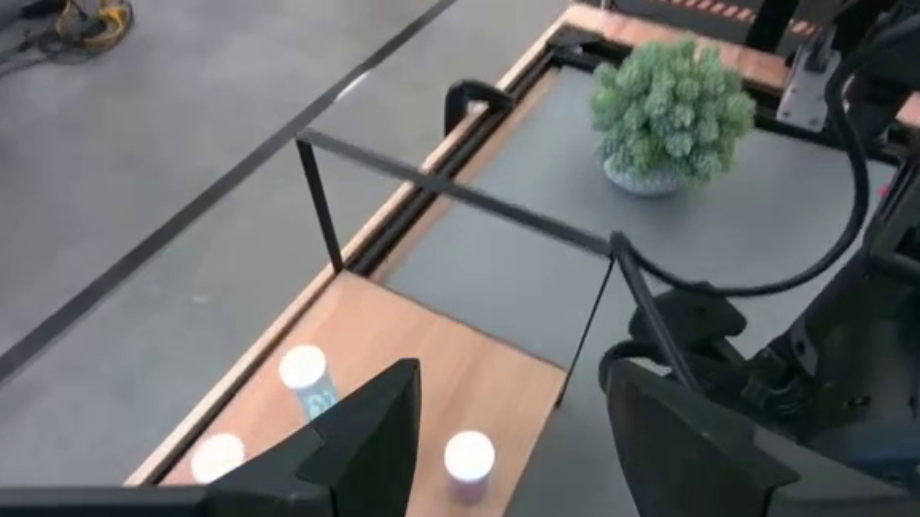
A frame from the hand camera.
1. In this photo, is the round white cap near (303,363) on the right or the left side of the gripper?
Left
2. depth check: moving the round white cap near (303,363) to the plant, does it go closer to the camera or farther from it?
Farther
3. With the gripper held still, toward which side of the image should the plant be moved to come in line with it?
Left
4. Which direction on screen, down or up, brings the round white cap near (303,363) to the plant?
Up
